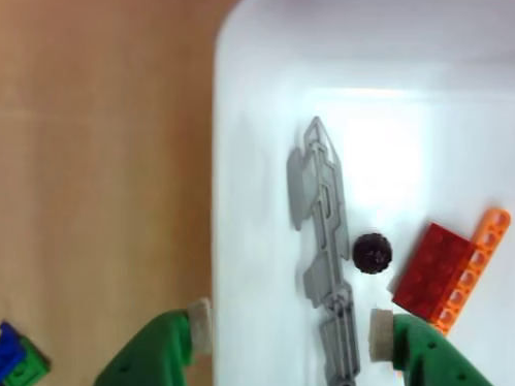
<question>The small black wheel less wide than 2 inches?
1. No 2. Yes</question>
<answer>2.</answer>
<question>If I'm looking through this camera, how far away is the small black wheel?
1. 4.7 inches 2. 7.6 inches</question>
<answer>2.</answer>
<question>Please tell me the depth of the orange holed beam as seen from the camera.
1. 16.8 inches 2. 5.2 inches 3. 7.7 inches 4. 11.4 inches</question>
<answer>3.</answer>
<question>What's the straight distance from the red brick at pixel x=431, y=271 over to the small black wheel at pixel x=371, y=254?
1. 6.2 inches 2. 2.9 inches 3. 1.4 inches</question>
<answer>3.</answer>
